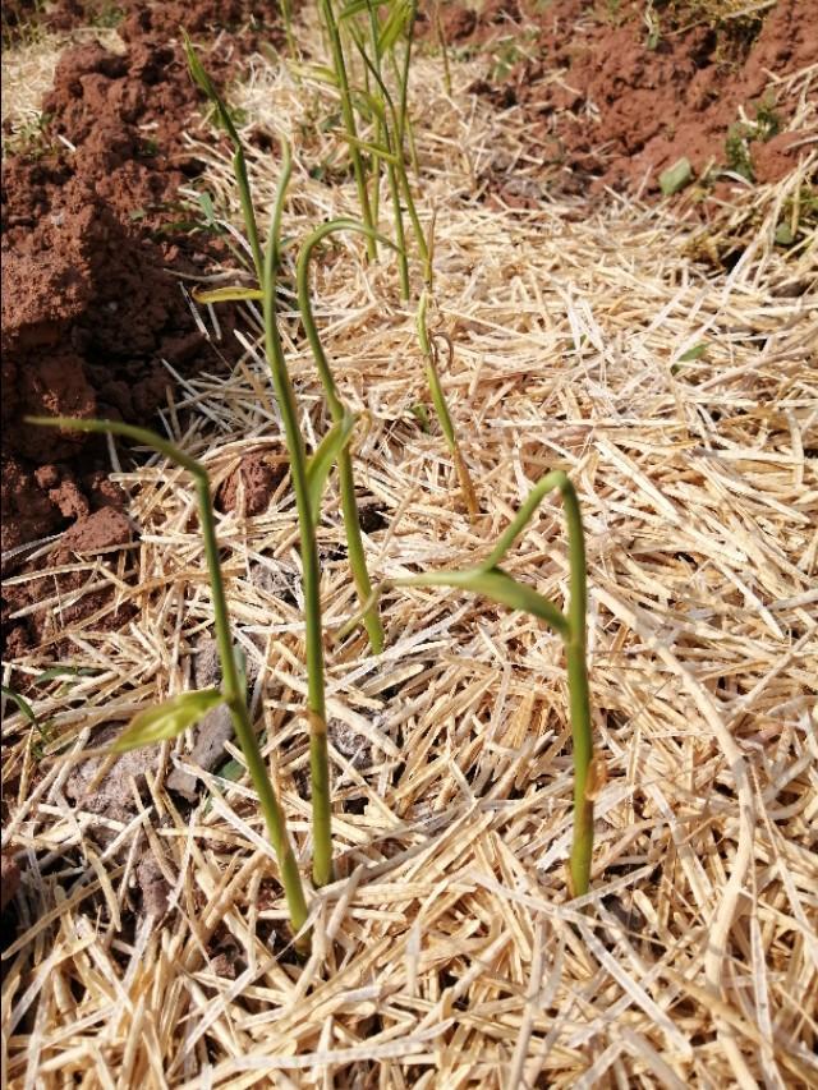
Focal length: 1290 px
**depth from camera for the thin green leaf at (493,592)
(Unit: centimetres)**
41.0

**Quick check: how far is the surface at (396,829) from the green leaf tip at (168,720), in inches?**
5.9

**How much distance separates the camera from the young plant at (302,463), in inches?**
18.0

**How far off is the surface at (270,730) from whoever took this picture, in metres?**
0.589

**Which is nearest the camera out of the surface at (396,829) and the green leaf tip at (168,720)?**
green leaf tip at (168,720)

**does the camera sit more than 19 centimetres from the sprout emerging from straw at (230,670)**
Yep

